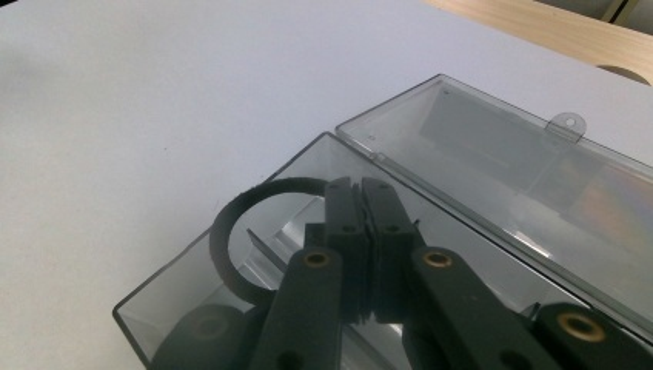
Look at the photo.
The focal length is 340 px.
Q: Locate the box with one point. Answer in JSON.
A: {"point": [154, 301]}
